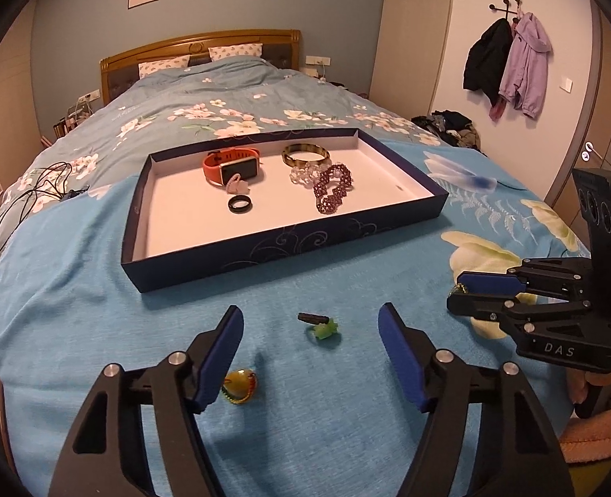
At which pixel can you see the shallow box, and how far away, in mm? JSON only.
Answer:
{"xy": [284, 242], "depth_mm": 174}

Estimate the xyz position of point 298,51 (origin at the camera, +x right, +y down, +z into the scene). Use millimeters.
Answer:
(-72, -1737, 1678)

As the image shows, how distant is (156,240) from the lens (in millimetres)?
187

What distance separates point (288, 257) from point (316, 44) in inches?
96.65

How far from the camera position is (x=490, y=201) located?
0.29 meters

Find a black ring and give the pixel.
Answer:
(239, 204)

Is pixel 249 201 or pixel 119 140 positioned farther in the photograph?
pixel 119 140

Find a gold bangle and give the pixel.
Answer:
(306, 154)

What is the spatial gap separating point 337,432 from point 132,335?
0.14 meters

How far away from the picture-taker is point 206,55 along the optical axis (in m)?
1.41

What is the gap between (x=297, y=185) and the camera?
0.849 ft

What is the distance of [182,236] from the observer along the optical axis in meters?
0.19

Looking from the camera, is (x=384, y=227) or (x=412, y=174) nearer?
(x=384, y=227)

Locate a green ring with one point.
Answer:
[323, 330]

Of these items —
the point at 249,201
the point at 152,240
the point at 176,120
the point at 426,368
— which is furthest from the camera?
the point at 176,120

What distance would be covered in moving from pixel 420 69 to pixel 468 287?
221.9 cm

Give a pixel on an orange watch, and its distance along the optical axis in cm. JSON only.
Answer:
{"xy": [232, 166], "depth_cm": 23.6}

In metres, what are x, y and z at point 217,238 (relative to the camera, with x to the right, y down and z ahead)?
(-0.072, -0.008, 0.194)

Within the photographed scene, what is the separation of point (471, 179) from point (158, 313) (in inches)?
17.24

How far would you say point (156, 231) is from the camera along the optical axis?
0.19 metres

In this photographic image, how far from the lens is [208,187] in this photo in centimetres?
24.5

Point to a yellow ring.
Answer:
(239, 387)

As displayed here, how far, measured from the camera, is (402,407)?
0.370ft
